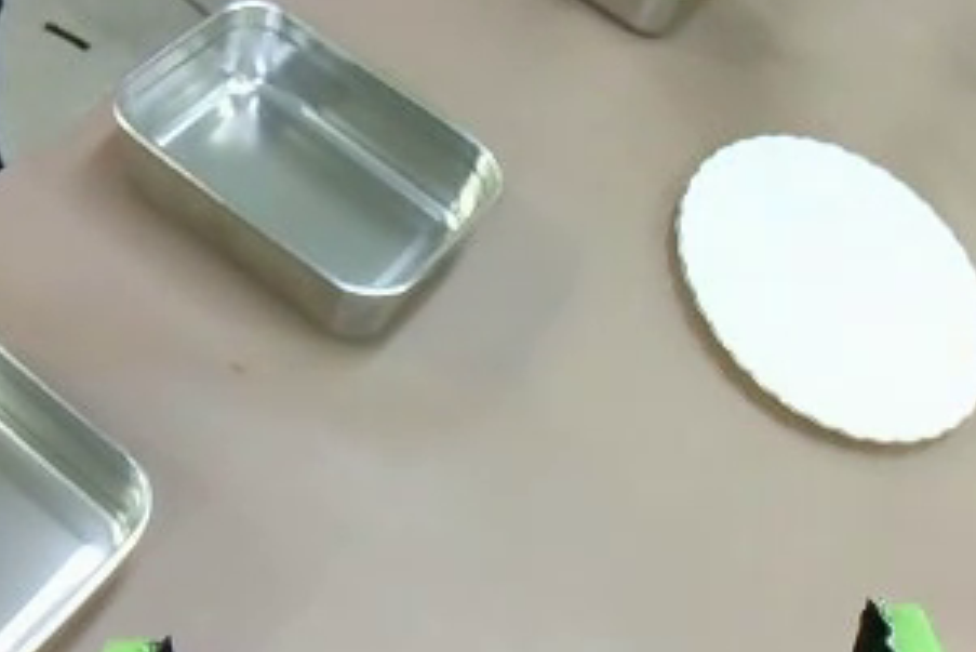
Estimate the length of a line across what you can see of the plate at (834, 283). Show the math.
Physical size ≈ 22.7 cm
Opposite edges: (709, 159), (966, 416)
Size in pixels = √((966 − 709)² + (416 − 159)²) = 363 px
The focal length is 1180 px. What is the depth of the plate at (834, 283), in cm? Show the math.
Depth = focal length × physical size ÷ size in pixels = 1180 × 22.7 ÷ 363 = 73.8 cm
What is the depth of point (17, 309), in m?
0.55
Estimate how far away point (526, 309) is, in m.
0.64
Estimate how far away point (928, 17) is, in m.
0.93
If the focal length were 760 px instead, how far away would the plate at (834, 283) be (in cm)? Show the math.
Depth = focal length × physical size ÷ size in pixels = 760 × 22.7 ÷ 363 = 47.5 cm
